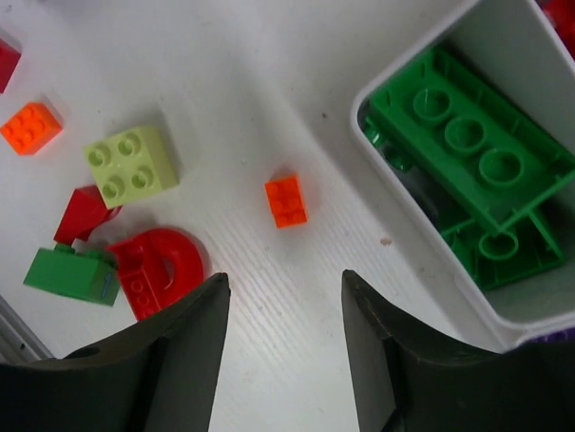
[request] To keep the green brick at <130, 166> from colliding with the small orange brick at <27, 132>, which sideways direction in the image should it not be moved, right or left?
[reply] Left.
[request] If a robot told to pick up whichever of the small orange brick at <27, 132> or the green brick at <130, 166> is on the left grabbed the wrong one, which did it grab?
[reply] The green brick.
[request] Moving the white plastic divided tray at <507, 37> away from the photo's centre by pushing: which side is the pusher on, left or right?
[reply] Left.
